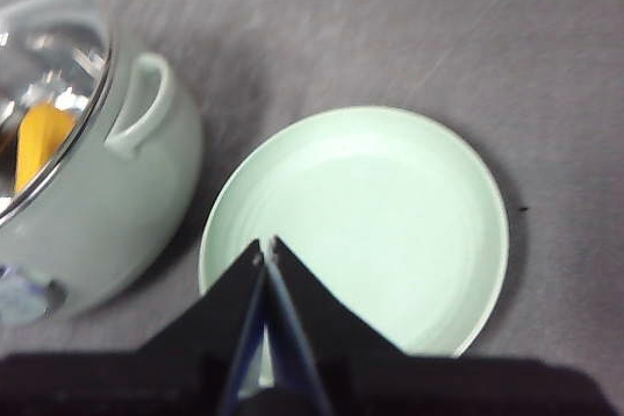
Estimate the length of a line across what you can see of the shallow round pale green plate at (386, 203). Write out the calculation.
Physical size: about 19.5 cm
Opposite edges: (230, 178), (506, 261)
Apparent size = sqrt((506 - 230)^2 + (261 - 178)^2) = 288 px
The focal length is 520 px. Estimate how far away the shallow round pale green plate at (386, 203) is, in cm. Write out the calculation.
Distance from the camera = focal length * physical size / apparent size = 520 * 19.5 / 288 = 35.2 cm
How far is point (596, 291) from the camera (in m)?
0.281
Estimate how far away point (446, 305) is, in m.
0.305
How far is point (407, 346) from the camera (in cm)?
30.3
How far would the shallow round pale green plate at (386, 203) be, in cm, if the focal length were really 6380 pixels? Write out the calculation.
Distance from the camera = focal length * physical size / apparent size = 6380 * 19.5 / 288 = 432.0 cm
